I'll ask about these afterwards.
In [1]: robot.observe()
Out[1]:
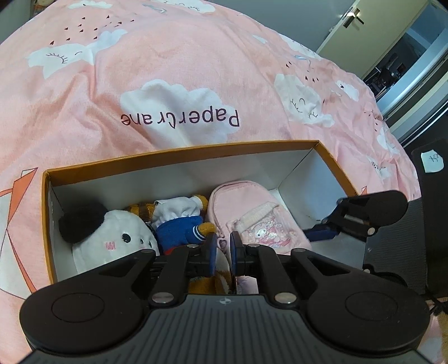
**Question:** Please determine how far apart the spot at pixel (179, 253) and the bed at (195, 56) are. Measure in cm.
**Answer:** 29

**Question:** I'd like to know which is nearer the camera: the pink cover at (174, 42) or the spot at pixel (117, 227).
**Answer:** spot at pixel (117, 227)

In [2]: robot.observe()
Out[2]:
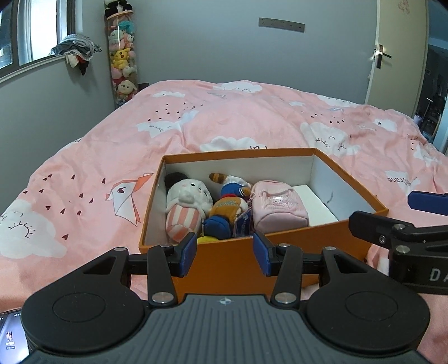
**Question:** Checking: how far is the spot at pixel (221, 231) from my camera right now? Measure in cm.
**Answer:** 30

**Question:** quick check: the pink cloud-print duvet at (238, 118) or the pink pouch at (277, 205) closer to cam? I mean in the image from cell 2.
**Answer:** pink pouch

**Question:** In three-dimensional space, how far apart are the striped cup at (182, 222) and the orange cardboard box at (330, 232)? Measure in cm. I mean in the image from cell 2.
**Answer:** 20

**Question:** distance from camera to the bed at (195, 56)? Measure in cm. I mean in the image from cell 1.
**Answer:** 27

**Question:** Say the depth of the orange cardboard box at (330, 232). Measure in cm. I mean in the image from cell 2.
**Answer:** 20

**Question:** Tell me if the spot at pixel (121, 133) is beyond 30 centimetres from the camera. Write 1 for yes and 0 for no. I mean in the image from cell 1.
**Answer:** 0

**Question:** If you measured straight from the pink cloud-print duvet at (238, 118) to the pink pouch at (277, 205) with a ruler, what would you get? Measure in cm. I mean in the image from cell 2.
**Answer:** 30

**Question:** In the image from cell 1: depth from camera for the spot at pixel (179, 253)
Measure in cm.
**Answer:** 9

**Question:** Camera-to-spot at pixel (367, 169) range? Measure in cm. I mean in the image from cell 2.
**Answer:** 42

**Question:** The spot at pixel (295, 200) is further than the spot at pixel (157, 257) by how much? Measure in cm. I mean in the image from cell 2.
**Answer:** 25

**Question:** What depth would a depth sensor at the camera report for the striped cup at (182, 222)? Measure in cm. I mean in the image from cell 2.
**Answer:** 29

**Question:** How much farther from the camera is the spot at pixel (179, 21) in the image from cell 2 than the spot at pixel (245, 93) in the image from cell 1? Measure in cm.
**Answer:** 115

